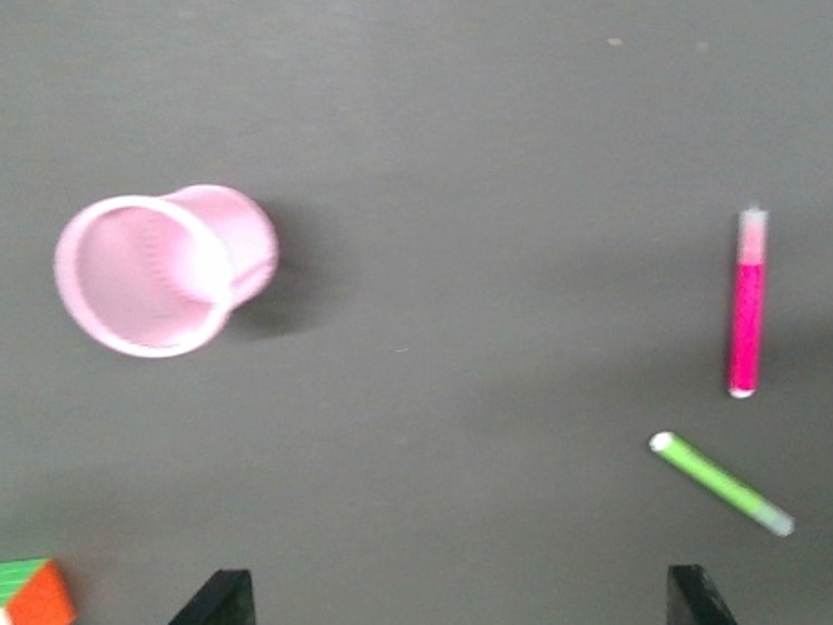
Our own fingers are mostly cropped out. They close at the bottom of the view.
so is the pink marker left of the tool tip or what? No
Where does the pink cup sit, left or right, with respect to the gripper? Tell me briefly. Left, I think.
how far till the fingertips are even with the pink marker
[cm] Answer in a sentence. The pink marker is 32.8 centimetres ahead.
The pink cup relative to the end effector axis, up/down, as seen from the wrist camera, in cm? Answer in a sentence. Offset is 8.6 centimetres up.
